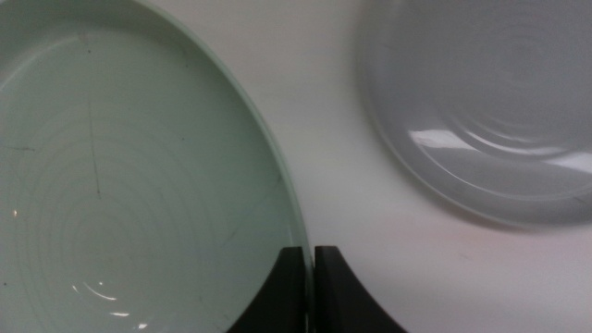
**Which one is more distant from the lens: pixel (x=436, y=88) or pixel (x=74, y=104)?**
In terms of distance to the camera, between pixel (x=436, y=88) and pixel (x=74, y=104) the larger belongs to pixel (x=436, y=88).

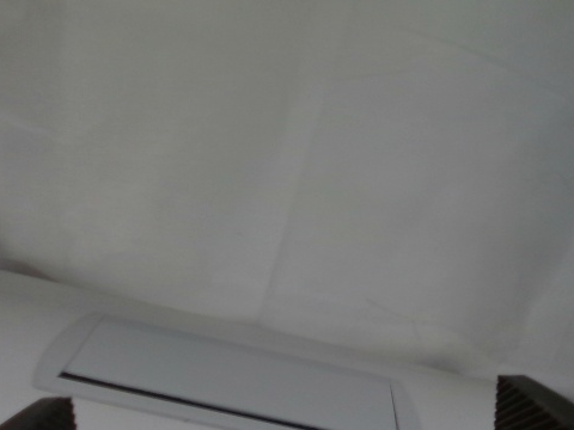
**Which one is more distant from the lens: pixel (x=225, y=186) or pixel (x=572, y=30)?**
In terms of distance to the camera, between pixel (x=225, y=186) and pixel (x=572, y=30) the larger belongs to pixel (x=225, y=186).

